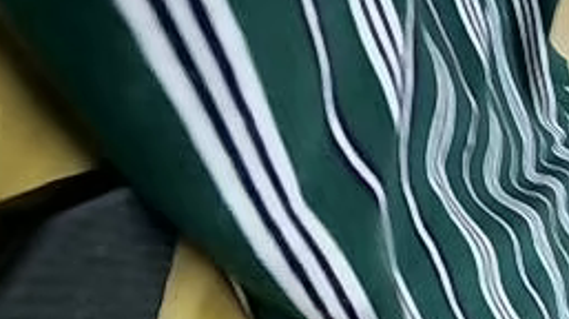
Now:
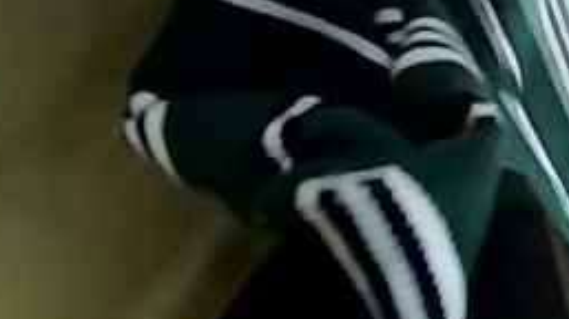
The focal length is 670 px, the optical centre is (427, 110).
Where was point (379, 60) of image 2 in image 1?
out of view
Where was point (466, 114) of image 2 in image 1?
moved
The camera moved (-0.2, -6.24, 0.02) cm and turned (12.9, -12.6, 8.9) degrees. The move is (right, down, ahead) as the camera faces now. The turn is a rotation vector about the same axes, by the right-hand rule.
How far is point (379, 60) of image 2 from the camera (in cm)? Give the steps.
In image 1: out of view, so can't triangulate
Depth: about 9.4 cm
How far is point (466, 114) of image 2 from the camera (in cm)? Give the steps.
In image 1: it moved, so can't triangulate
Depth: about 8.7 cm
